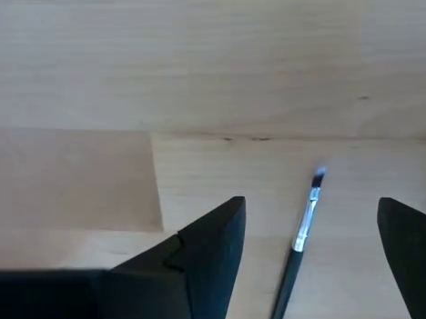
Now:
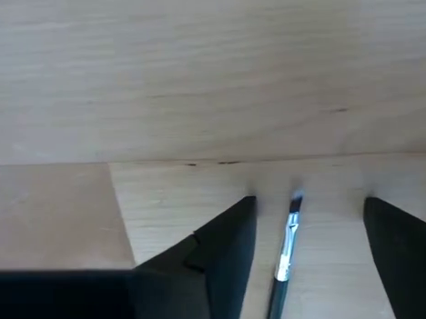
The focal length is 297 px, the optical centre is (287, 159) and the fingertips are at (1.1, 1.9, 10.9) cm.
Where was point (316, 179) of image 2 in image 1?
[337, 158]
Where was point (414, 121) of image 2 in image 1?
[425, 112]
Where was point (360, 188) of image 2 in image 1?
[374, 169]
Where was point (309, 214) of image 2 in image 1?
[328, 190]
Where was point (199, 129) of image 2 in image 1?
[232, 107]
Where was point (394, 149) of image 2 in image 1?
[406, 136]
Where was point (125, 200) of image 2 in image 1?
[161, 168]
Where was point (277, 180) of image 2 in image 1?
[301, 157]
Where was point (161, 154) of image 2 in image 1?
[197, 128]
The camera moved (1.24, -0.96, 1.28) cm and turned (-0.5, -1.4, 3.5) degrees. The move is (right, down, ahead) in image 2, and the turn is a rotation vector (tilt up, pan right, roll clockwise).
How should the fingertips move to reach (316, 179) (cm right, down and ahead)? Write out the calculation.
Same point in image 1: (337, 158)
Lens distortion: small
Without the rotation = (337, 158) rotated by (0.5, 1.4, -3.5) degrees = (344, 152)
Parallax in x = 344 - 316 = 28 px
Pixels from centre = 344 - 287 = 57 px
Depth = (focal length * move right - pixels from centre * move ahead) / parallax = (297 * 1.24 - 57 * 1.28) / 28 = (368.28 - 72.96) / 28 = 295.32 / 28 = 10.5 cm
Right of the camera = (x - centre x) * depth / focal length = (316 - 287) * 10.5 / 297 = 1.0 cm
Down from the camera = (y - centre y) * depth / focal length = (179 - 159) * 10.5 / 297 = 0.7 cm
Offset = (right, down, depth) - fingertips = (1.0, 0.7, 10.5) - (1.1, 1.9, 10.9) = (-0.1, -1.2, -0.4) cm
Between the fingers? maybe
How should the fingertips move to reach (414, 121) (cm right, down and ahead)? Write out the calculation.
Same point in image 1: (425, 112)
Lens distortion: small
Without the rotation = (425, 112) rotated by (0.5, 1.4, -3.5) degrees = (431, 100)
Parallax in y = 100 - 121 = -21 px
Pixels from centre = 100 - 159 = -59 px
Depth = (focal length * move down - pixels from centre * move ahead) / parallax = (297 * (-0.96) - (-59) * 1.28) / (-21) = (-285.12 - (-75.52)) / (-21) = -209.6 / (-21) = 10.0 cm
Right of the camera = (x - centre x) * depth / focal length = (414 - 287) * 10.0 / 297 = 4.3 cm
Down from the camera = (y - centre y) * depth / focal length = (121 - 159) * 10.0 / 297 = -1.3 cm
Offset = (right, down, depth) - fingertips = (4.3, -1.3, 10.0) - (1.1, 1.9, 10.9) = (3.2, -3.2, -0.9) cm
Between the fingers? no
